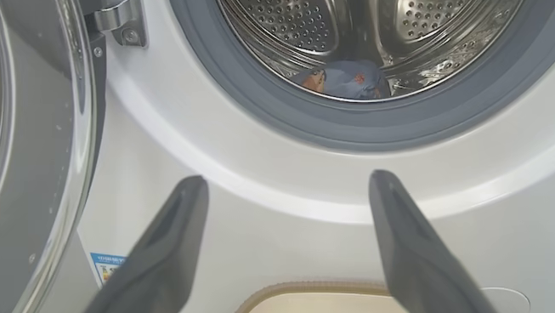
**Question:** Work out which of pixel (x=418, y=152) and pixel (x=29, y=71) is closer to the camera.
**Answer:** pixel (x=29, y=71)

**Question:** What depth does the camera see pixel (x=229, y=73) at?
**Answer:** 392 millimetres

**Question:** Along the viewing direction, how far away is pixel (x=288, y=101)?
**Answer:** 409 millimetres

**Question:** How far off is pixel (x=418, y=152) from pixel (x=29, y=71)?
**Answer:** 329 millimetres

**Question:** Could you estimate how far pixel (x=268, y=97) is from the camera?
**Answer:** 403 millimetres

**Question:** Estimate how far from the lens pixel (x=133, y=145) is.
**Answer:** 428 millimetres

